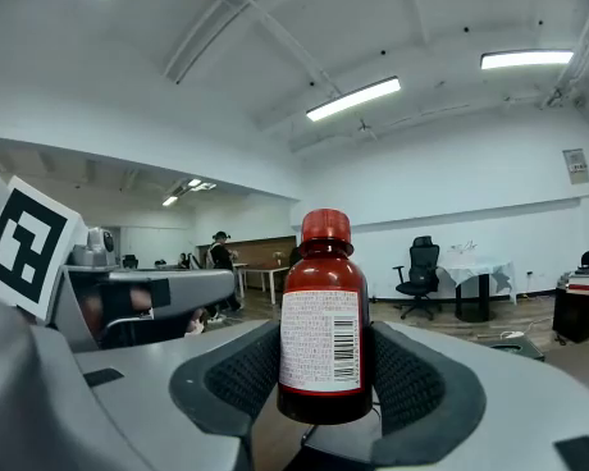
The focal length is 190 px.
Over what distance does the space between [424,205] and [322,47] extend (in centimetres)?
295.4

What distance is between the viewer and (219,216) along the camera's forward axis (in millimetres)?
6919

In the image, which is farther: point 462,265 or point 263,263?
point 263,263

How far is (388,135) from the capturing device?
325.7cm

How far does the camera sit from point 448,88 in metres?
2.077

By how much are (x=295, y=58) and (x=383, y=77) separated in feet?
4.427

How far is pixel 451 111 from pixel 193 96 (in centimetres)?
422.7

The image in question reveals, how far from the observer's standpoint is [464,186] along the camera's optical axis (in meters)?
2.456

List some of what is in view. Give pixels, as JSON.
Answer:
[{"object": "bottle", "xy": [325, 320]}]

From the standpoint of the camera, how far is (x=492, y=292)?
218.2 cm

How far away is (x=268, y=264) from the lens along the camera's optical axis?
17.013 feet

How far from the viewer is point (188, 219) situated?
8075 millimetres

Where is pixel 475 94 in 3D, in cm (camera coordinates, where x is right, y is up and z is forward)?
(287.6, 234.9, 189.4)

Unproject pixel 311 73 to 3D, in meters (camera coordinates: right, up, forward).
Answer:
(0.173, 2.317, 2.290)

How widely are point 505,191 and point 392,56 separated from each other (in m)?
2.747

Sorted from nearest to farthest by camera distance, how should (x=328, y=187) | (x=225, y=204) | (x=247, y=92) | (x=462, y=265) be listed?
1. (x=462, y=265)
2. (x=247, y=92)
3. (x=328, y=187)
4. (x=225, y=204)

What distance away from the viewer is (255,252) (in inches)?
224.77

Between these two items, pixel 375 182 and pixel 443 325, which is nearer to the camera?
pixel 443 325
